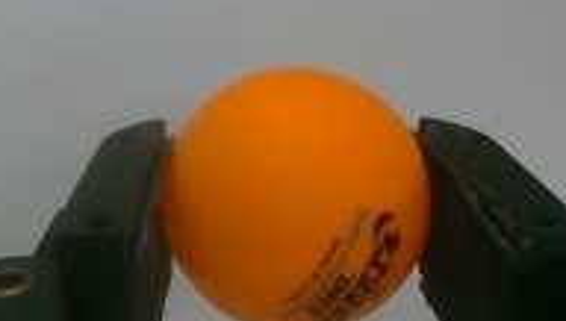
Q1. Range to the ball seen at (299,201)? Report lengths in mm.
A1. 70 mm.

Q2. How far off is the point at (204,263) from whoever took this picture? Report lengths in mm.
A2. 77 mm.

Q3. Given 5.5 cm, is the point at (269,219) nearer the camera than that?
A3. No.

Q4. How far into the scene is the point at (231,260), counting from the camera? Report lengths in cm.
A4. 7.3 cm.

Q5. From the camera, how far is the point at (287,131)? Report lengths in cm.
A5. 7.2 cm.

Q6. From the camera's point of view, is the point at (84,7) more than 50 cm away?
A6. No.

